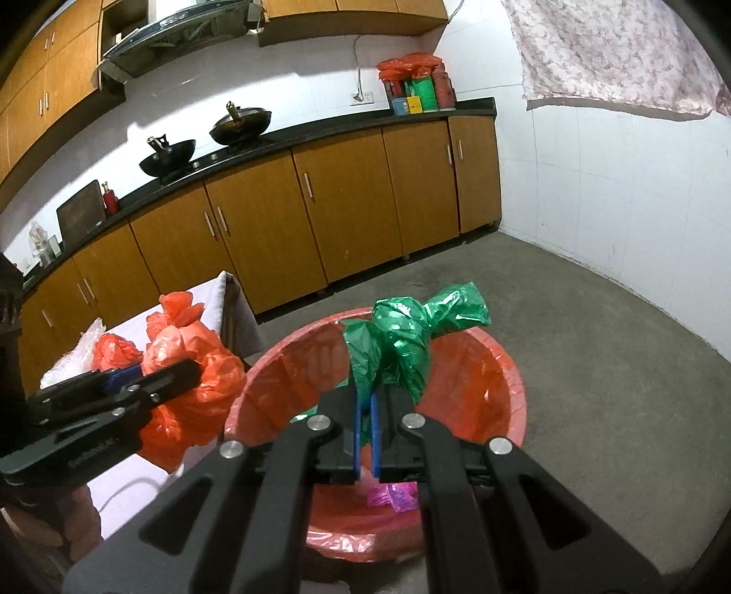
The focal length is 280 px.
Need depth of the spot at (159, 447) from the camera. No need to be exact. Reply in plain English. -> I'd say 0.13 meters.
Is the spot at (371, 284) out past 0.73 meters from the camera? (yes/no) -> yes
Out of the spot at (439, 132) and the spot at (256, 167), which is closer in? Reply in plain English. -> The closer one is the spot at (256, 167).
